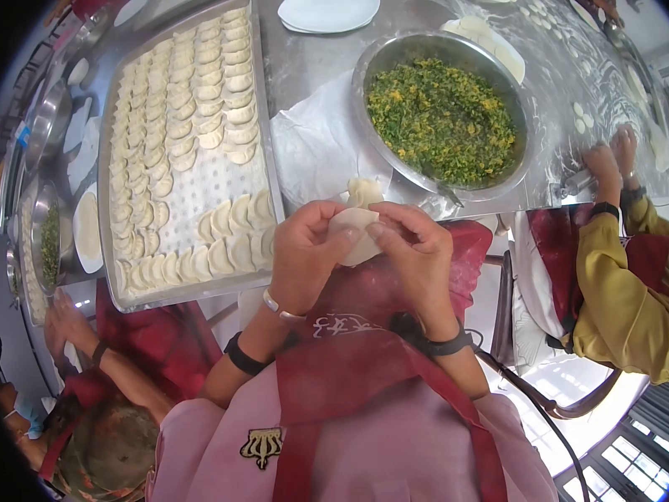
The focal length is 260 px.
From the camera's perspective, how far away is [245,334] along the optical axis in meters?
0.260

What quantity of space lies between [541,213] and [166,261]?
76.7 cm

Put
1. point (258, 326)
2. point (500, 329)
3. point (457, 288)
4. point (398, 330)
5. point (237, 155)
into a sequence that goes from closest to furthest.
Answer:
point (258, 326) → point (398, 330) → point (237, 155) → point (457, 288) → point (500, 329)

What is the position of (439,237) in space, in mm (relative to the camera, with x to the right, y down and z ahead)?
(104, -14, 241)

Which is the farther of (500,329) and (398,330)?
(500,329)

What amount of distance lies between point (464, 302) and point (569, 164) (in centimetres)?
40.2

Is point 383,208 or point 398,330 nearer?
point 383,208

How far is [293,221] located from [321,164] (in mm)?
153

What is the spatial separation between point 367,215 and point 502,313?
57.6 cm

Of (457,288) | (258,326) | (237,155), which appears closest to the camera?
(258,326)

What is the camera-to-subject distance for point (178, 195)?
0.383 meters

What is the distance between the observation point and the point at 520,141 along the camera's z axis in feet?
1.004

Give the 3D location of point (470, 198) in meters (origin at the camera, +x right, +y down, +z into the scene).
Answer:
(0.172, -0.067, 0.291)

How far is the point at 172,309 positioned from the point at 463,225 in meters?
0.700

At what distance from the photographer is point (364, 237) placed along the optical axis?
0.281m

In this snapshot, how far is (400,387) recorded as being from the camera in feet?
0.582

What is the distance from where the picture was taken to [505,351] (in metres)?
0.572

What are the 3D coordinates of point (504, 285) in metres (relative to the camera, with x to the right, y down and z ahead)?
(0.456, 0.093, 0.582)

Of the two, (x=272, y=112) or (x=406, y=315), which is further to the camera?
(x=272, y=112)

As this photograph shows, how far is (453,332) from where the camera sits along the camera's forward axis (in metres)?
0.259

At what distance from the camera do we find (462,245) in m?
0.463

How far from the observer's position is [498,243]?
91.9 cm

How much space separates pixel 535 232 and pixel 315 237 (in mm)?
494
